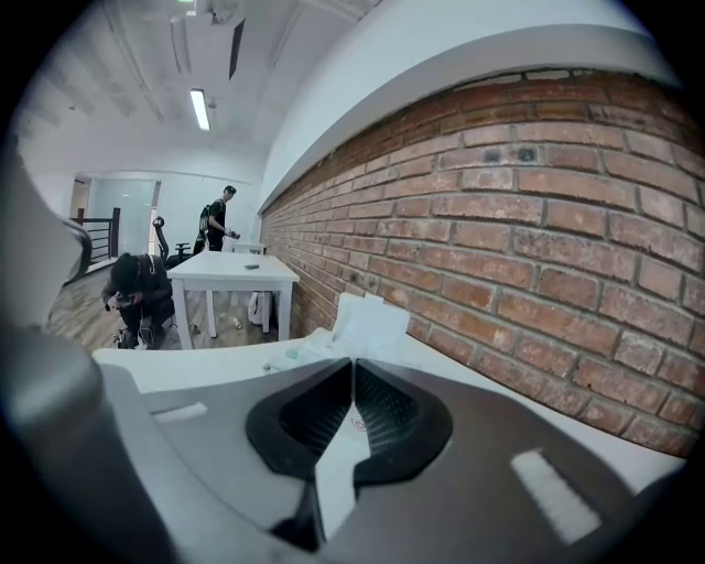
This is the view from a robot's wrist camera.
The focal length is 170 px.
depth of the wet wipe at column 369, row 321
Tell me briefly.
The distance from the camera to the wet wipe at column 369, row 321 is 166 mm.
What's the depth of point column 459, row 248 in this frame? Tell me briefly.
From where the picture was taken, point column 459, row 248 is about 304 mm away.
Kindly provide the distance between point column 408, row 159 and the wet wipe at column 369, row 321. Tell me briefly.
From point column 408, row 159 to the wet wipe at column 369, row 321 it is 468 mm.
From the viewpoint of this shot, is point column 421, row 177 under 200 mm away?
nope
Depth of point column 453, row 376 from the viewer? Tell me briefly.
From the lens, point column 453, row 376 is about 239 mm away.
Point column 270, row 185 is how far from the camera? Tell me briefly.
The camera is separated from point column 270, row 185 by 1728 mm.
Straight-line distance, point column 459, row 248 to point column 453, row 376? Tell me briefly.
The 3D distance between point column 459, row 248 and point column 453, row 376 comes to 244 mm.
